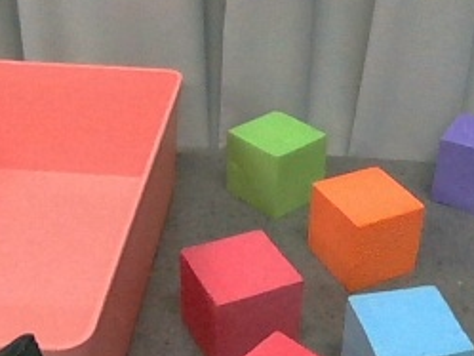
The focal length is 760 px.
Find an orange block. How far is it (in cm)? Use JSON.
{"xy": [366, 225], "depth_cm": 52.9}
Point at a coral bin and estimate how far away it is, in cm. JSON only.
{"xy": [126, 244], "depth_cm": 43.3}
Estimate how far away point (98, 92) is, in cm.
63.0
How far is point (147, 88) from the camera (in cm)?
62.8
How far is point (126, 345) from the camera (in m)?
0.474
